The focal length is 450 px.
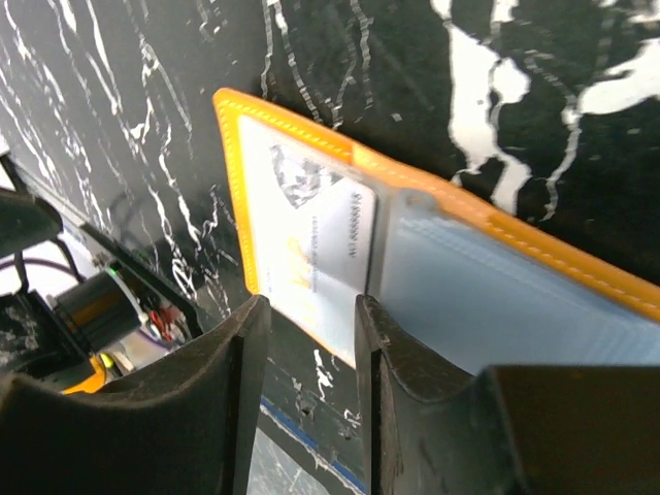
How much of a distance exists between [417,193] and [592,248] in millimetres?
42

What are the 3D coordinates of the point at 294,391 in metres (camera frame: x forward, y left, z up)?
(0.275, 0.022, -0.089)

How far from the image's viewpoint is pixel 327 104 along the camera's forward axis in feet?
0.43

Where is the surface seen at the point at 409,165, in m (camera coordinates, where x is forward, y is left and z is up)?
(0.120, -0.022, 0.022)

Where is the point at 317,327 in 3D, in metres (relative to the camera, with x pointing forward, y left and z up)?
(0.187, 0.005, -0.034)

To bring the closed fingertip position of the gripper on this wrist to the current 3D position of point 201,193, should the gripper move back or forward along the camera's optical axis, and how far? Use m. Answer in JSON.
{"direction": "forward", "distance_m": 0.071}

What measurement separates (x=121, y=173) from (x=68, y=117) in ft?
0.20

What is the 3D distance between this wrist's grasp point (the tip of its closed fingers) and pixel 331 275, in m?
0.01

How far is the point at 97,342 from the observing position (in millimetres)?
369

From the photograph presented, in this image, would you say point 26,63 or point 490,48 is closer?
point 490,48

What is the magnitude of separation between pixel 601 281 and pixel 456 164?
0.136ft

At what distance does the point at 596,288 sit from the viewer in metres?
0.09

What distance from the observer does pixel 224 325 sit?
113 millimetres

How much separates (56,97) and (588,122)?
13.09 inches

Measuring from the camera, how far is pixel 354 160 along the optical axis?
4.95 inches

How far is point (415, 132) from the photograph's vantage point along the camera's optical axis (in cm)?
11.4

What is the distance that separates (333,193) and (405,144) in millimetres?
28

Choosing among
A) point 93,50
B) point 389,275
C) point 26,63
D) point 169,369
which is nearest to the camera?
point 169,369

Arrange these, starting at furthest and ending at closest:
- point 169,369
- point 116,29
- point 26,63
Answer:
1. point 26,63
2. point 116,29
3. point 169,369

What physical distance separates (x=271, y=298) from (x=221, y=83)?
0.09 m

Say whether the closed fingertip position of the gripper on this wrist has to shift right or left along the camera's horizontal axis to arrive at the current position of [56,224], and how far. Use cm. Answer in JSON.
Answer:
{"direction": "left", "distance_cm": 9.6}

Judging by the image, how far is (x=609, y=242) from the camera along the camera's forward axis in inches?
3.68

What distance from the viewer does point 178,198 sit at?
24.3cm

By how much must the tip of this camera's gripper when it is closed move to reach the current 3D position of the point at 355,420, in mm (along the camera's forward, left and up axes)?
(81, -20, -70)

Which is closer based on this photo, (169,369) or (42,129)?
(169,369)

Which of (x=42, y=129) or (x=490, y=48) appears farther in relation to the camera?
(x=42, y=129)

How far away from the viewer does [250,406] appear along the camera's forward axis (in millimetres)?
117
